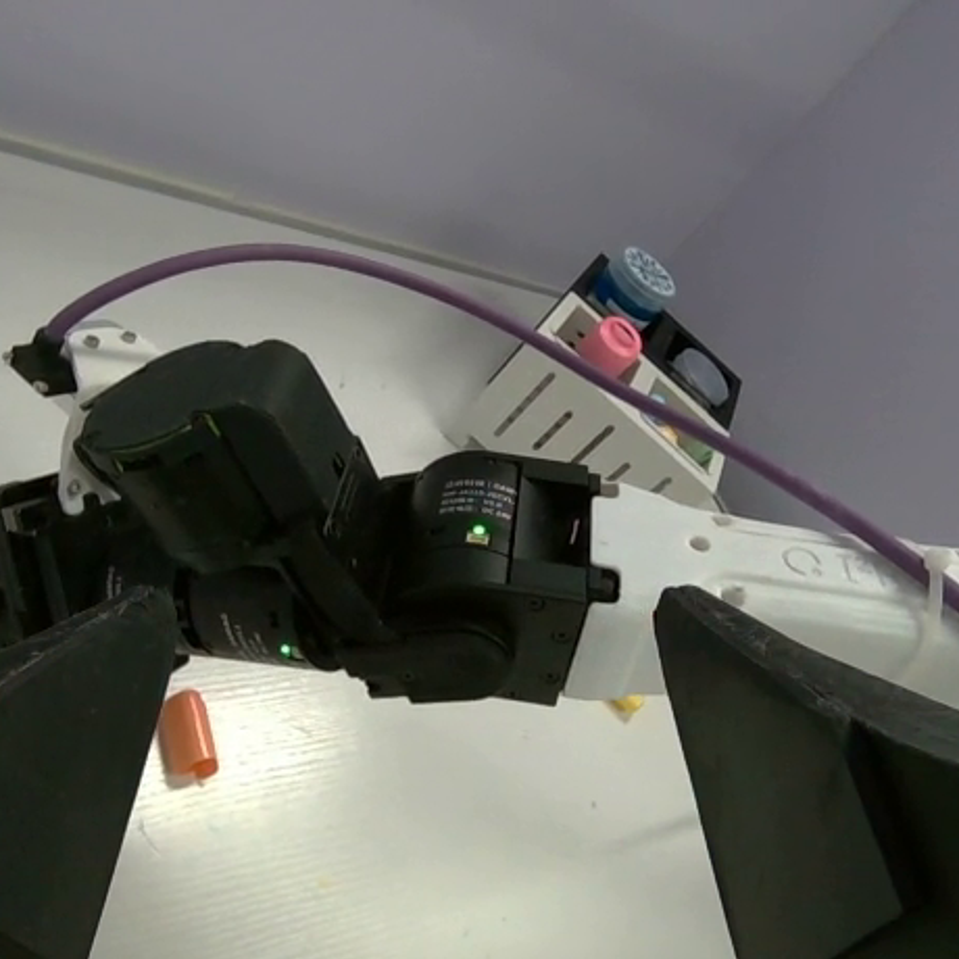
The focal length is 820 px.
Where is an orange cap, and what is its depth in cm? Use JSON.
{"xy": [182, 728], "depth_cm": 41.2}
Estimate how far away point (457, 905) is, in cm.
45.8
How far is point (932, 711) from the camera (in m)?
0.087
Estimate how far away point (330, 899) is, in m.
0.420
